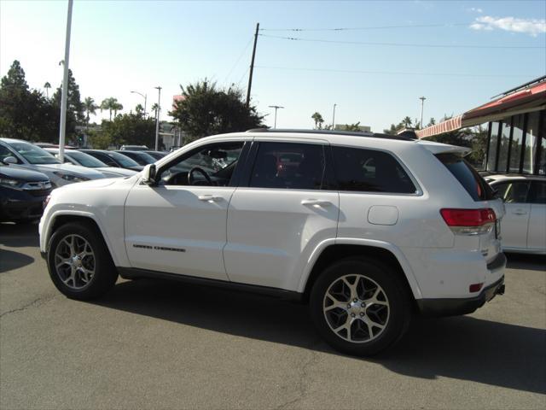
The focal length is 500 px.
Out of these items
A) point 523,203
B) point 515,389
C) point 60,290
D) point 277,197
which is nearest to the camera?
point 515,389

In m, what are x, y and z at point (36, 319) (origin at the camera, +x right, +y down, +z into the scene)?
(-2.30, 1.11, 4.87)

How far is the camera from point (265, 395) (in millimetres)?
3496

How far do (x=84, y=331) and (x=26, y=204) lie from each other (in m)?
5.61

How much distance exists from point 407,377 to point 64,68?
1645 cm

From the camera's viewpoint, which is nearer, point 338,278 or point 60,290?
point 338,278

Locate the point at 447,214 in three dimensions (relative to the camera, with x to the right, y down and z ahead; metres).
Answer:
(1.35, 0.08, 3.88)

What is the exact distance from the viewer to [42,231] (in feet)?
18.2

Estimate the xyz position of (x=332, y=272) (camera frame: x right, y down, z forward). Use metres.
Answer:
(0.50, 0.56, 4.19)

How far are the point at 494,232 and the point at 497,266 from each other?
285 mm

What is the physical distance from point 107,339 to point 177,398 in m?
1.28

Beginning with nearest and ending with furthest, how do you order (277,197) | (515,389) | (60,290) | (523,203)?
(515,389)
(277,197)
(60,290)
(523,203)

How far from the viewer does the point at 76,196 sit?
5.33m

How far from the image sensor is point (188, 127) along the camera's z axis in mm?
36531

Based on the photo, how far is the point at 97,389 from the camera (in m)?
3.52

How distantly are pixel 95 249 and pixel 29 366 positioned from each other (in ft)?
5.22

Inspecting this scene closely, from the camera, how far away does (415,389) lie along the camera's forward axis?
12.0 feet

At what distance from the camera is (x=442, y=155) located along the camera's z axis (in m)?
4.25

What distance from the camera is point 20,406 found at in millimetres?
3277

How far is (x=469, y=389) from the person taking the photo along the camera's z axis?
12.2 ft

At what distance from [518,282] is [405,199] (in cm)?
418

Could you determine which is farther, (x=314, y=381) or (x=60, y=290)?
(x=60, y=290)

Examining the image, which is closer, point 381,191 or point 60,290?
point 381,191
